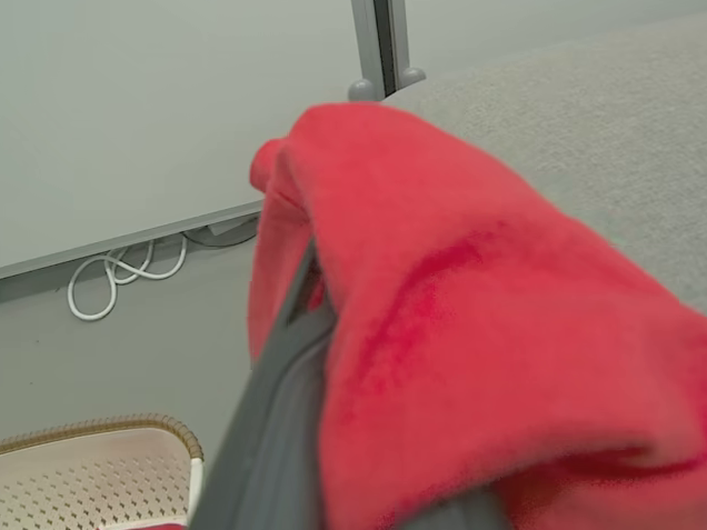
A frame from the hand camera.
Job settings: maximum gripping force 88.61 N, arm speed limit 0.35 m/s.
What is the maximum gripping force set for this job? 88.61 N
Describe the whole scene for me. A large piece of red fabric is draped over a dark grey gripper or tool in the middle of the view. A woven, cream-coloured basket with a brown rim sits at the lower left, and a loop of white cable lies on the grey floor near a pale panel. A light grey, textured surface fills the upper right.
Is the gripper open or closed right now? Can't tell, its tips are covered
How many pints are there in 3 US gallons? 24 pints
Could you estimate how far the spot at (577, 0) is from the camera? No need to be exact. 30 inches
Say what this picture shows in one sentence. A red cloth hangs over a dark grey gripper or tool, with a light woven basket, a white cable and a grey textured surface around it.
